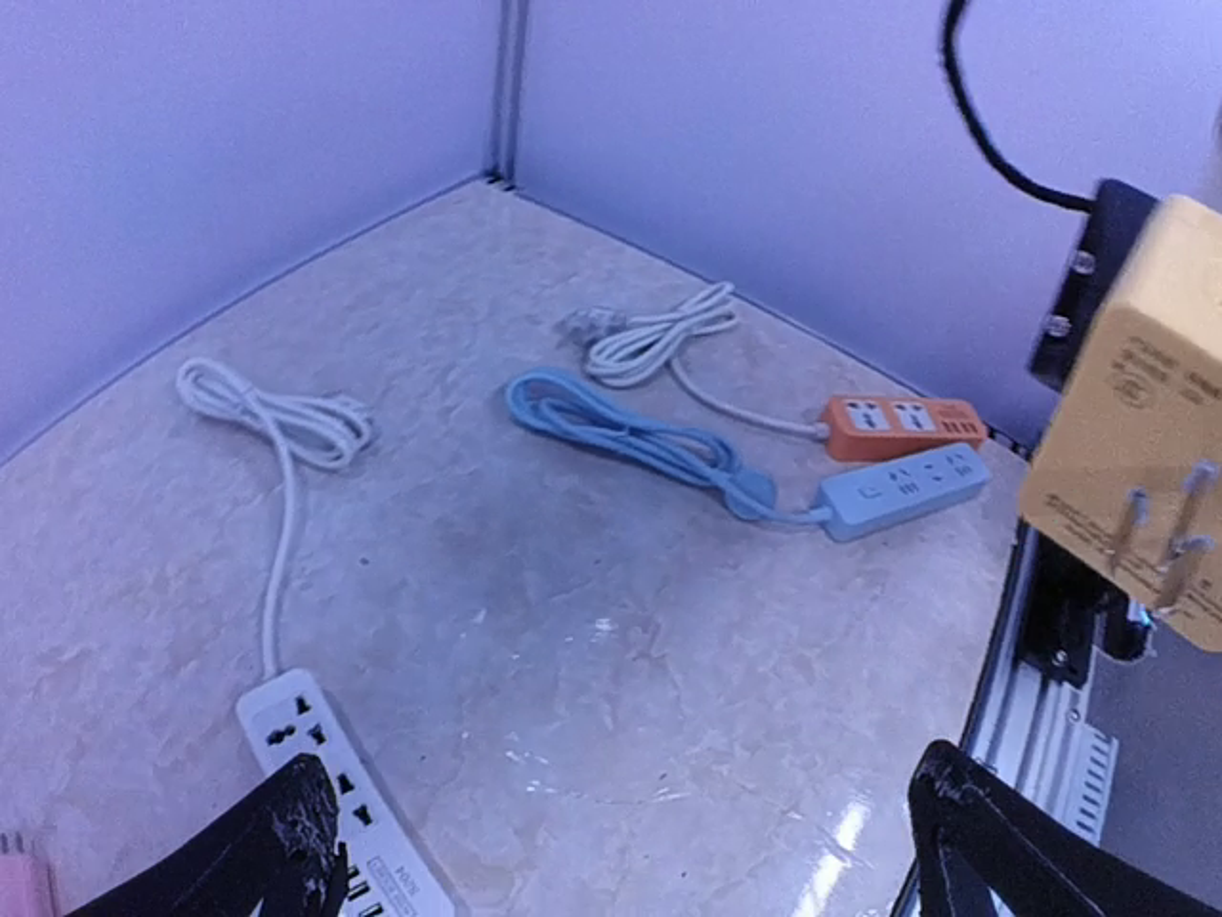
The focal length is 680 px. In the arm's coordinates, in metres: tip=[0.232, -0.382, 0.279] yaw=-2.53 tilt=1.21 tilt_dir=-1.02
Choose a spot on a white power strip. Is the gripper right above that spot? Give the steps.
White power strip: at (287, 715)
Where the gripper would land: below the picture
Gap right in the picture ≈ -0.150 m
Gap up in the picture ≈ 0.098 m
Picture right, in the arm's axes = (cos(yaw), sin(yaw)) = (cos(-2.53), sin(-2.53)) = (-0.819, -0.574)
Picture up, in the arm's axes = (-sin(yaw), cos(yaw)) = (0.574, -0.819)
Move = gap right · picture right + gap up · picture up = -0.150 · (-0.819, -0.574) + 0.098 · (0.574, -0.819) = (0.179, 0.006) m
Goal = tip + move = (0.232, -0.382) + (0.179, 0.006) = (0.411, -0.376) m
Length of the move = √(0.179² + 0.006²) = 0.179 m
Lined up (within 0.02 m)? 0.179 ≥ 0.02, so no
